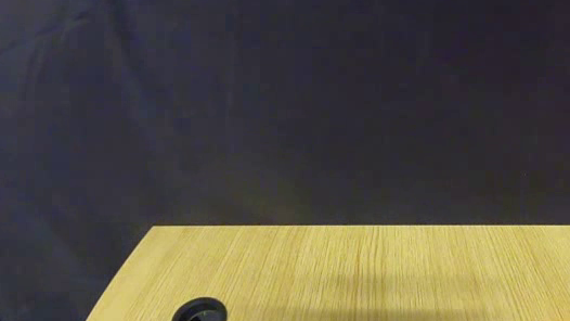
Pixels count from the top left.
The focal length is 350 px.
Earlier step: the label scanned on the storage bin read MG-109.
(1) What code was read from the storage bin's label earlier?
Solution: The storage bin's label read MG-109.
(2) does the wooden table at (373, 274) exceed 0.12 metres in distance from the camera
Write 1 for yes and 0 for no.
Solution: 1
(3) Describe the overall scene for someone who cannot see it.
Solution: A pale wooden surface with visible grain fills the lower part of the view, with its left corner showing. A round black object with a hollow-looking centre is partly cut off at the bottom edge. Behind the surface is a plain, dark backdrop that looks like fabric.
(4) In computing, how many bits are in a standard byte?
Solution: A standard byte has eight bits.
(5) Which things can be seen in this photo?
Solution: A light wood-grain tabletop, a round black object at the bottom edge, and a dark backdrop are in view.
